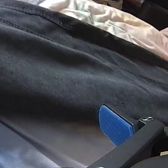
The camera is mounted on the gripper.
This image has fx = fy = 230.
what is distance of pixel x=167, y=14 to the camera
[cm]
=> 123.4 cm
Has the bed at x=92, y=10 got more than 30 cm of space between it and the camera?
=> Yep
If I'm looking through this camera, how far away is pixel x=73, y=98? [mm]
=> 261 mm
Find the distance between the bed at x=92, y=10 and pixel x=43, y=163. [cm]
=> 47.8 cm
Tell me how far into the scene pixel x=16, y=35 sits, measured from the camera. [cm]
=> 25.8 cm
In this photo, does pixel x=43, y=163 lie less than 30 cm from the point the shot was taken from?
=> Yep
